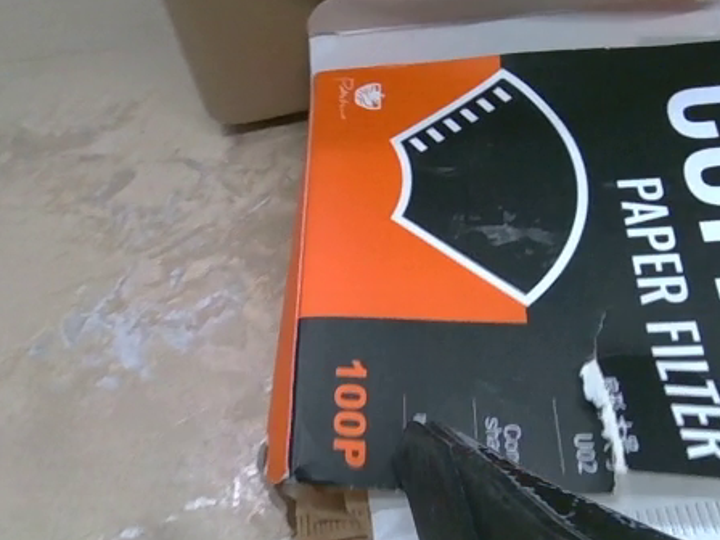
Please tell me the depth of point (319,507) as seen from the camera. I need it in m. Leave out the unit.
0.157
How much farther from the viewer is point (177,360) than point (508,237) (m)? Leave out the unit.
0.040
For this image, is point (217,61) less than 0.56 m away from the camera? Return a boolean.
true
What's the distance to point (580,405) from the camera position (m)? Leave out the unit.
0.158
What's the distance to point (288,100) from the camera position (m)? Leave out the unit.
0.269
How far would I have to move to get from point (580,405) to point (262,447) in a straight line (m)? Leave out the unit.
0.094
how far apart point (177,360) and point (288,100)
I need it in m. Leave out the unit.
0.110
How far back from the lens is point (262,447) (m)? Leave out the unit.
0.206
